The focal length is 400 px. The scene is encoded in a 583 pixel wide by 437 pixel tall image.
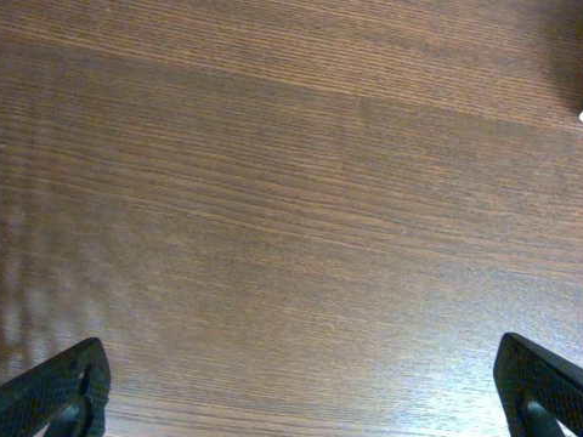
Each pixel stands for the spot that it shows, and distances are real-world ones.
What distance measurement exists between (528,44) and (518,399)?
269mm

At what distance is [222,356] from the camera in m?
0.297

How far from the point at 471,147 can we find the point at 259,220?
0.524ft

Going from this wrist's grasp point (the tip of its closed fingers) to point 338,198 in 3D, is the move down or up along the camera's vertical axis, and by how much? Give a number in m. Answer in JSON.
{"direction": "up", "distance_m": 0.048}

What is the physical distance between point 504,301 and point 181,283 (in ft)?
0.781

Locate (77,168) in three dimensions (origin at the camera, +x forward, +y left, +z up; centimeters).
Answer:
(28.9, 15.5, 3.6)

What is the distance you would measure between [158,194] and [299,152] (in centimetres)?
10.6

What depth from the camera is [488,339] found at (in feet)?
0.939

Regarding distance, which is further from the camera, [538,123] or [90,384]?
[538,123]

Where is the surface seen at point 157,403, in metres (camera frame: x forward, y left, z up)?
(0.303, 0.102, -0.142)

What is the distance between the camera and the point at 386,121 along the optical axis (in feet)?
0.904

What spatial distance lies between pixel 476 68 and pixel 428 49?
0.120 feet

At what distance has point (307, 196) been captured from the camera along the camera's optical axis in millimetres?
283

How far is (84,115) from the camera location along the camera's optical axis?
0.935 feet

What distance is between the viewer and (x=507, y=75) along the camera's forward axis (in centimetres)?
26.8

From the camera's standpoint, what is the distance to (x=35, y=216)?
0.293 metres

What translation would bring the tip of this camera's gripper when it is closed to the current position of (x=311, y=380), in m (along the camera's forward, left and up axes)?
(0.200, -0.013, -0.088)

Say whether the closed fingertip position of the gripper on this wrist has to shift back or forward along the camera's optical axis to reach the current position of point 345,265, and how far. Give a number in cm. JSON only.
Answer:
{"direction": "forward", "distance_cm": 19.1}

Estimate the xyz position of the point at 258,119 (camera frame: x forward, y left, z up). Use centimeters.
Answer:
(28.0, 2.3, 7.0)

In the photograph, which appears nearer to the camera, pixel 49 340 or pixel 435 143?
pixel 435 143

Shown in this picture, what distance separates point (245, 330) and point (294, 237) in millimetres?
79

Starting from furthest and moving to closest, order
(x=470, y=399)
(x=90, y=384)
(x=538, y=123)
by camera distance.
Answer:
(x=470, y=399)
(x=538, y=123)
(x=90, y=384)

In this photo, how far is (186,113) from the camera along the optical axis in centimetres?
28.2

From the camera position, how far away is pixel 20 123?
0.288 meters

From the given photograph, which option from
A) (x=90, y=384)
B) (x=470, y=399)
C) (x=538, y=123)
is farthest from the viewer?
(x=470, y=399)

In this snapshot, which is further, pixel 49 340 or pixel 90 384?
pixel 49 340

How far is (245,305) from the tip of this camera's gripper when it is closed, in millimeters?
203
